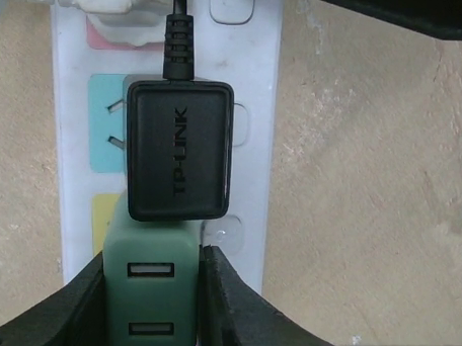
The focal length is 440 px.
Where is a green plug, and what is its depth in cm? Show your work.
Location: (151, 253)
Opposite edges: (105, 275), (197, 279)
Apparent size = sqrt((197 - 105)^2 + (279 - 275)^2) = 92 px
Physical size: about 2.5 cm
Depth = focal length * physical size / apparent size = 440 * 2.5 / 92 = 12.0 cm
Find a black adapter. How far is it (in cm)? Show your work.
Location: (177, 109)
Opposite edges: (179, 80), (179, 220)
Apparent size = 220 - 80 = 140 px
Physical size: about 3.5 cm
Depth = focal length * physical size / apparent size = 440 * 3.5 / 140 = 11.0 cm
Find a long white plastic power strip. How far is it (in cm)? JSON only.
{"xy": [237, 11], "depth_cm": 14.7}
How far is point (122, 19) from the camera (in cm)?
13.9
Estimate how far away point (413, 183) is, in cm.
20.6
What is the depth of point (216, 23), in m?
0.15
